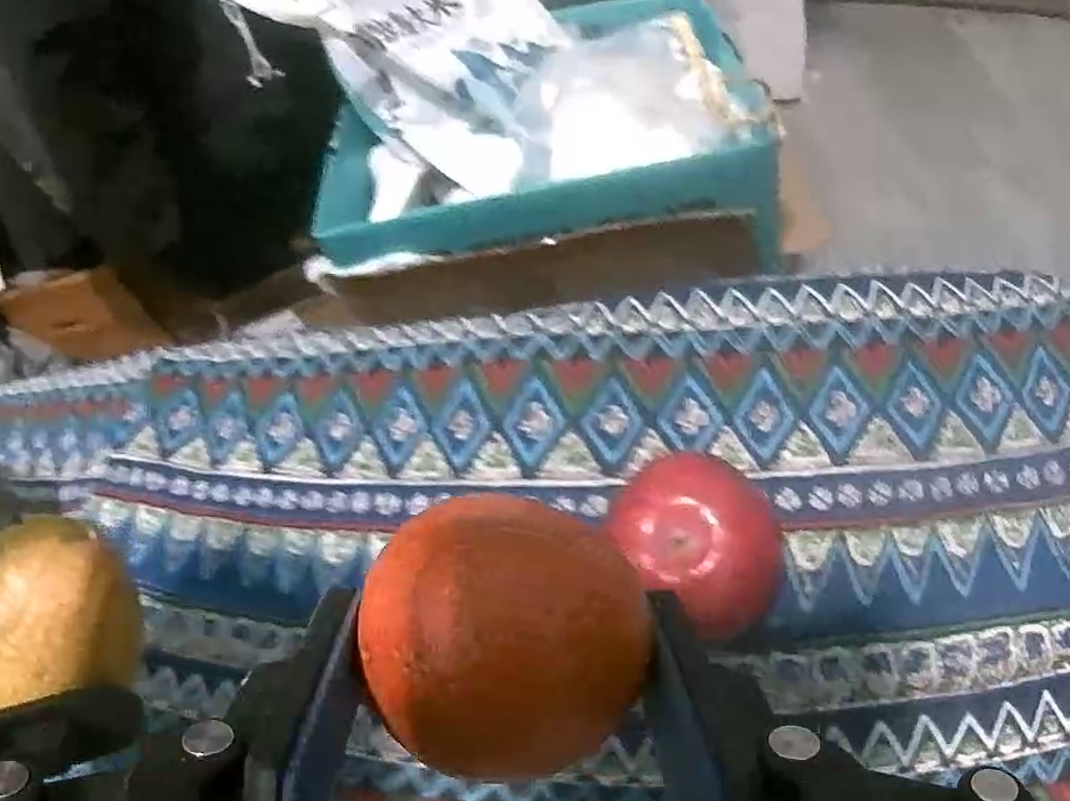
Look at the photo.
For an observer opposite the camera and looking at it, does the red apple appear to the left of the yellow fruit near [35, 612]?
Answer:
yes
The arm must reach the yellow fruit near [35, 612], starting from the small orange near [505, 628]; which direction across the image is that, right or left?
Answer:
left
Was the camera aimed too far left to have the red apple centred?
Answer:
yes
